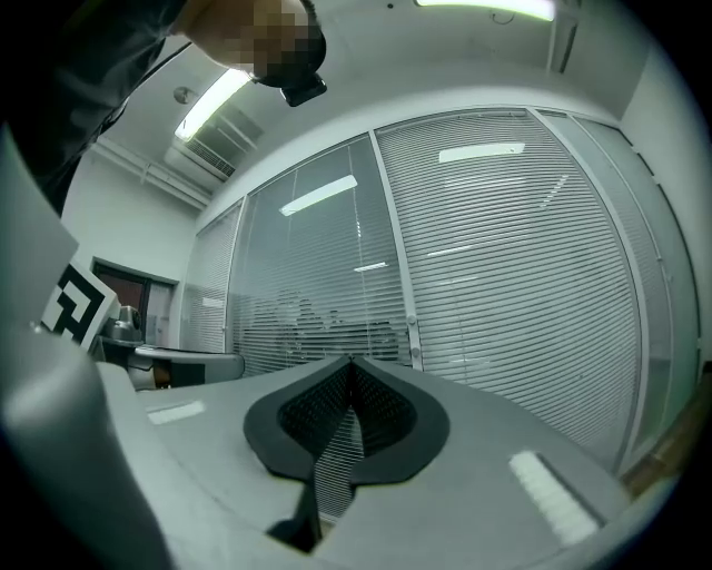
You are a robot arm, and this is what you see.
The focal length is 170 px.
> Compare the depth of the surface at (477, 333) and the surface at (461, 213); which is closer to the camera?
The surface at (477, 333).
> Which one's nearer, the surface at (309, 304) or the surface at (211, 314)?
The surface at (309, 304).
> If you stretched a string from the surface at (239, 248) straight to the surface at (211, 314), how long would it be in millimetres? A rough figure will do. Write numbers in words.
Five hundred fifty-eight millimetres.
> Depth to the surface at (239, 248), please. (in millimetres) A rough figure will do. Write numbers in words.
One thousand eighty-seven millimetres.
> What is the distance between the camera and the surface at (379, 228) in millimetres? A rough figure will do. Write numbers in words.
Seven hundred two millimetres.
